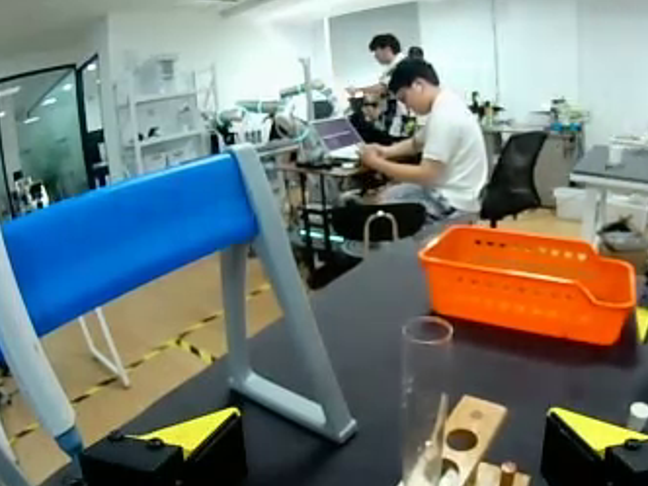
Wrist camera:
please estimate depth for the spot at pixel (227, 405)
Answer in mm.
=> 434 millimetres
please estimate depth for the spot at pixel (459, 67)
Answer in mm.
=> 4951 millimetres
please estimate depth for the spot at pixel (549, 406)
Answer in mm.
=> 351 millimetres
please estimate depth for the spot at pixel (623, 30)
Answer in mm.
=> 3458 millimetres
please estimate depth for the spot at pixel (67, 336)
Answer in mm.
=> 2230 millimetres
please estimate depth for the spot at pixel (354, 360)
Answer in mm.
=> 487 millimetres
